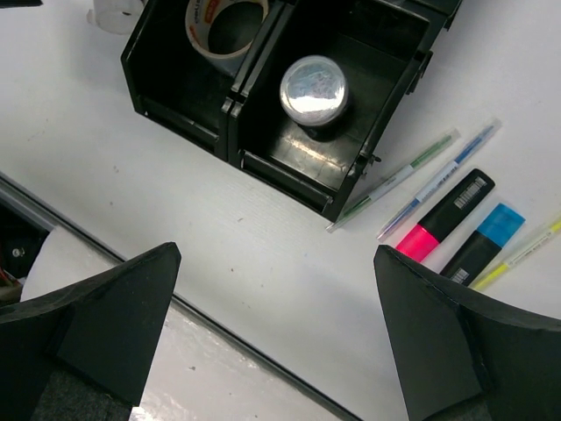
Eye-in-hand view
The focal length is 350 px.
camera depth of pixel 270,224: 14 inches
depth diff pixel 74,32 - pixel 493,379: 14 inches
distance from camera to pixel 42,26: 17 inches
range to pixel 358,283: 13 inches
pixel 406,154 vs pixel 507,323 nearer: Pixel 507,323
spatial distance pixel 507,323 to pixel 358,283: 11 inches
